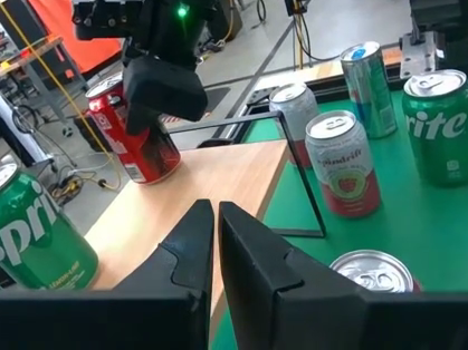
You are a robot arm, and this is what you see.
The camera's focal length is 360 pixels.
Determine the length of the blue-and-silver Red Bull can at (361, 59). (in millimeters)
=> 141mm
Taking depth into account, what's the distance between the white can at (294, 100) and the blue-and-silver Red Bull can at (361, 59) (millimeters)?
=> 104mm
Estimate the distance between the camera and the green Sprite can at (16, 222). (in millimeters)
=> 273mm
How far into the scene is the red Coca-Cola can at (147, 153), counting from the camera (millimeters)?
=> 399mm
